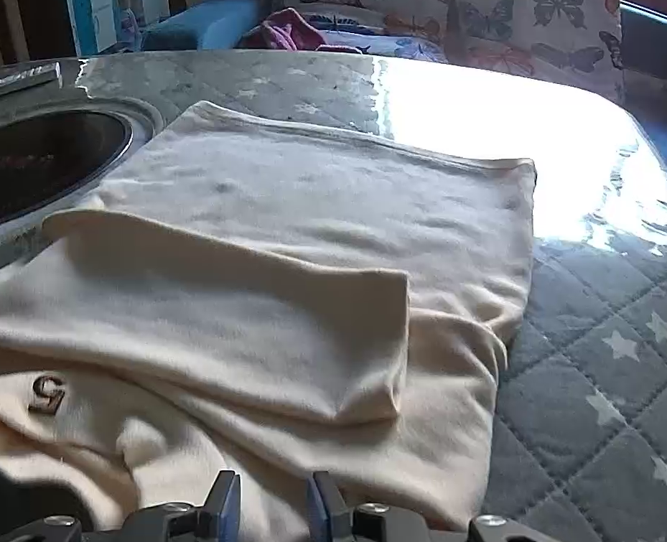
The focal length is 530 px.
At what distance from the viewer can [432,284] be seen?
274mm

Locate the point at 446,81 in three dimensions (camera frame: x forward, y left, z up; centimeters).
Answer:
(57.7, -13.1, 21.9)

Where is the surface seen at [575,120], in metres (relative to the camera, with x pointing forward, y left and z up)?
(0.518, -0.261, 0.169)

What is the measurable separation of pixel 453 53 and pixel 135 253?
1.74 metres

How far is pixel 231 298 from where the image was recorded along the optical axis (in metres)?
0.25

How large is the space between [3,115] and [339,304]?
0.52 m

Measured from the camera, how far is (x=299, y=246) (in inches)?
11.52

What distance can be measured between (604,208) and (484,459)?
10.68 inches

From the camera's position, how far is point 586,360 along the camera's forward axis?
0.24m

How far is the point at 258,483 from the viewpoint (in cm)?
17.2

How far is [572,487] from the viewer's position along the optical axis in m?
0.19

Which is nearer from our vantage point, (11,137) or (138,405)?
(138,405)

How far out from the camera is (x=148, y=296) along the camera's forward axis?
0.807 feet

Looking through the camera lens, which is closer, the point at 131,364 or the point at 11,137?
the point at 131,364

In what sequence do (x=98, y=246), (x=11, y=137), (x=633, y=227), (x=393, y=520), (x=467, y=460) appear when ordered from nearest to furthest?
(x=393, y=520)
(x=467, y=460)
(x=98, y=246)
(x=633, y=227)
(x=11, y=137)

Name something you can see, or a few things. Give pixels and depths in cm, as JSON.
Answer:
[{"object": "quilted grey table", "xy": [652, 375], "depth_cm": 23.7}]

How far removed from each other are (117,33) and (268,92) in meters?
3.50

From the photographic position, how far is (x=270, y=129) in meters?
0.42
